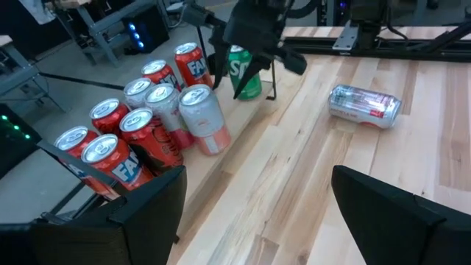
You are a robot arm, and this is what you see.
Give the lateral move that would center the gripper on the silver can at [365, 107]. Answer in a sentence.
The side offset from the fingertips to the silver can at [365, 107] works out to 22.8 cm right.
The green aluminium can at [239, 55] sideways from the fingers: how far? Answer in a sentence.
With respect to the gripper tips, the lateral displacement of the green aluminium can at [239, 55] is 0.9 cm left.
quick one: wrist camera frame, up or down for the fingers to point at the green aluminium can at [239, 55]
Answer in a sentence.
Aiming the end effector at the green aluminium can at [239, 55] requires, in the camera image, a move up.
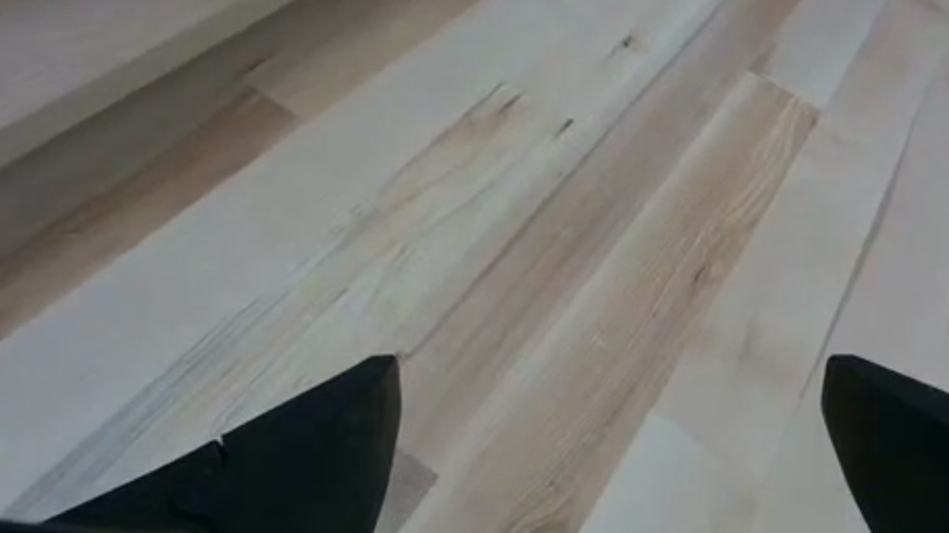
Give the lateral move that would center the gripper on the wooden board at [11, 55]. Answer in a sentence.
The side offset from the fingertips to the wooden board at [11, 55] works out to 17.3 cm left.
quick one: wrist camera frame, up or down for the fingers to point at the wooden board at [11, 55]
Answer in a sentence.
Aiming the end effector at the wooden board at [11, 55] requires, in the camera image, a move up.
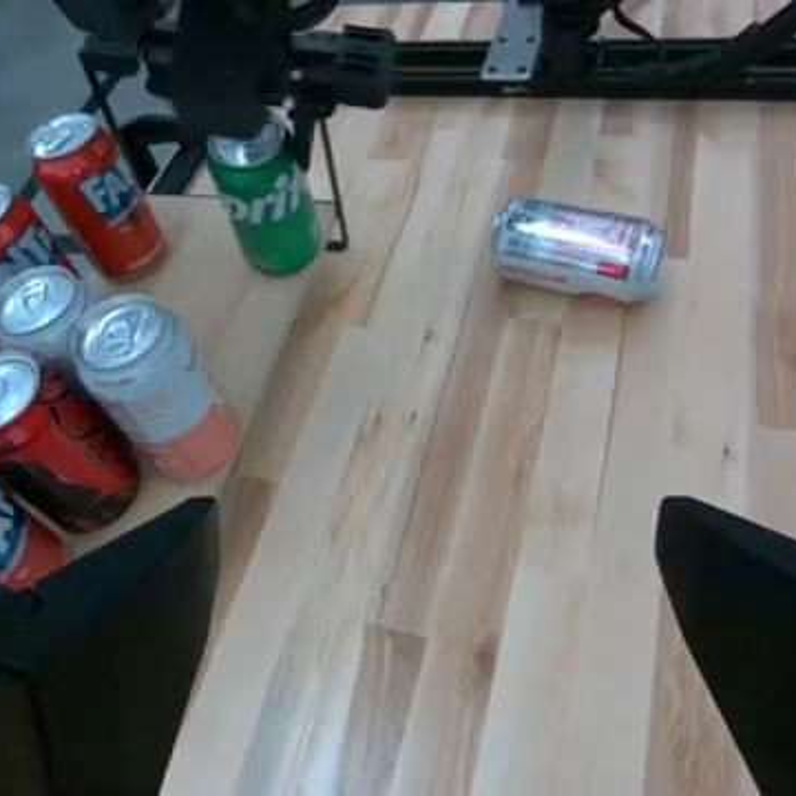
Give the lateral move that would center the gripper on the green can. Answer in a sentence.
The side offset from the fingertips to the green can works out to 9.1 cm left.
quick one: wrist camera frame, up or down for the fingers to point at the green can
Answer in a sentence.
Aiming the end effector at the green can requires, in the camera image, a move up.
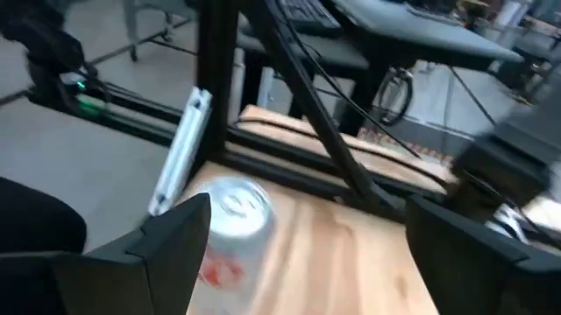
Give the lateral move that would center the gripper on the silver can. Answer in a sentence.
The side offset from the fingertips to the silver can works out to 3.7 cm left.
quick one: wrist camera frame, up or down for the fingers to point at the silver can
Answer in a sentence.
Aiming the end effector at the silver can requires, in the camera image, a move down.
